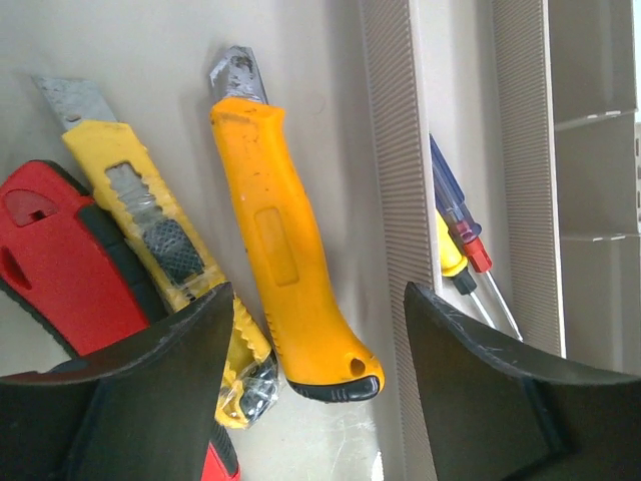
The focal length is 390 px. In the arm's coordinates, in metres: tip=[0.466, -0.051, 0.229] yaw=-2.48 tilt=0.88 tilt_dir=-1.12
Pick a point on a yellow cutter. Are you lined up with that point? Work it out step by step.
Yellow cutter: at (285, 252)
Going straight down, the gripper lands at: (315, 285)
Error right in the image ≈ -0.012 m
Error up in the image ≈ 0.013 m
Image right, in the arm's axes = (cos(yaw), sin(yaw)) = (cos(-2.48), sin(-2.48)) = (-0.789, -0.614)
Image up, in the arm's axes = (-sin(yaw), cos(yaw)) = (0.614, -0.789)
Move = error right × image right + error up × image up = -0.012 × (-0.789, -0.614) + 0.013 × (0.614, -0.789) = (0.017, -0.003) m
Target = tip + move = (0.466, -0.051) + (0.017, -0.003) = (0.483, -0.054) m
Distance to move = √(0.017² + (-0.003)²) = 0.017 m
Lined up (within 0.02 m)? 0.017 < 0.02, so yes
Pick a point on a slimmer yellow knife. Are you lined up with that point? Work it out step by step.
Slimmer yellow knife: at (151, 221)
Going straight down, the gripper lands at: (315, 285)
Error right in the image ≈ -0.061 m
Error up in the image ≈ 0.025 m
Image right, in the arm's axes = (cos(yaw), sin(yaw)) = (cos(-2.48), sin(-2.48)) = (-0.789, -0.614)
Image up, in the arm's axes = (-sin(yaw), cos(yaw)) = (0.614, -0.789)
Move = error right × image right + error up × image up = -0.061 × (-0.789, -0.614) + 0.025 × (0.614, -0.789) = (0.063, 0.018) m
Target = tip + move = (0.466, -0.051) + (0.063, 0.018) = (0.529, -0.033) m
Distance to move = √(0.063² + 0.018²) = 0.066 m
Lined up (within 0.02 m)? 0.066 ≥ 0.02, so no
